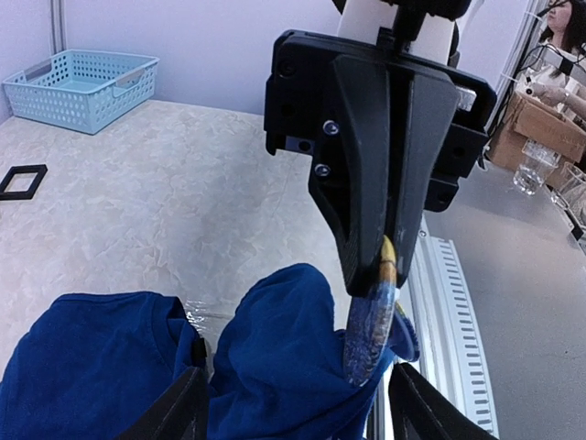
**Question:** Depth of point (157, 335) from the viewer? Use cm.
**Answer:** 24.7 cm.

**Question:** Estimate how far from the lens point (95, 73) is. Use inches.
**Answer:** 23.2 in.

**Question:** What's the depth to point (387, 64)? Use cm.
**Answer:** 10.4 cm.

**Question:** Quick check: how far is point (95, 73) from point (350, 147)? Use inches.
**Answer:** 29.5 in.

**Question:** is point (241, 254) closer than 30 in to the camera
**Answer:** Yep.

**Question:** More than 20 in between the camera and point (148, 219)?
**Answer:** Nope.

